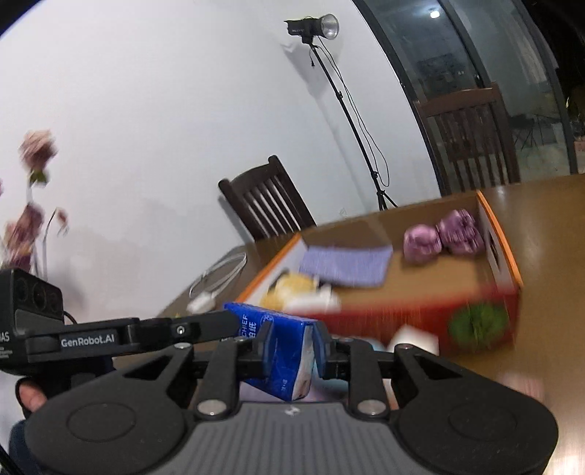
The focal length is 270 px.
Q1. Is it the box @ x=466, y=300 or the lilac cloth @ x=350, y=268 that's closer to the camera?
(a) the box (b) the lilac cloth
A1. (a)

